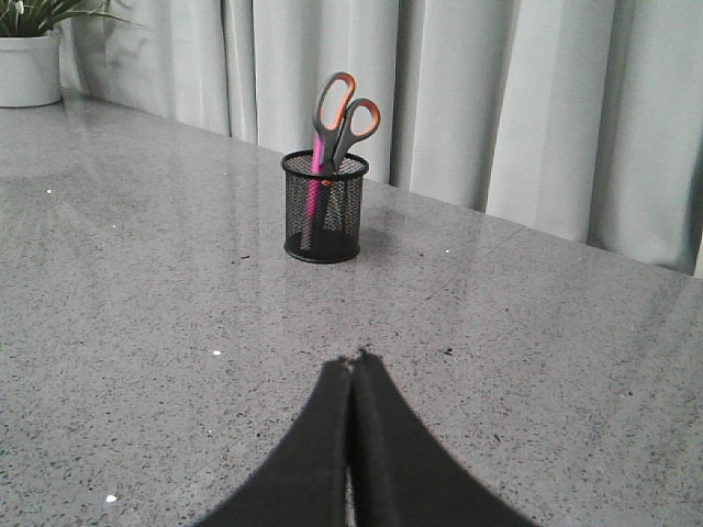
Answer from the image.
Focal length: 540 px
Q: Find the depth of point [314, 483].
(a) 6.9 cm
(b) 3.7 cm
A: a
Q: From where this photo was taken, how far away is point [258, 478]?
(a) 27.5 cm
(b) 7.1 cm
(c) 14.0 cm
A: b
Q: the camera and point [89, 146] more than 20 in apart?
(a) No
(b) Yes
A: b
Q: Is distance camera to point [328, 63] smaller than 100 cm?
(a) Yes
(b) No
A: a
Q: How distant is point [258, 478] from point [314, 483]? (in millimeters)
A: 8 mm
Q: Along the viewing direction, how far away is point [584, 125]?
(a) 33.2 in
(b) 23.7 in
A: b
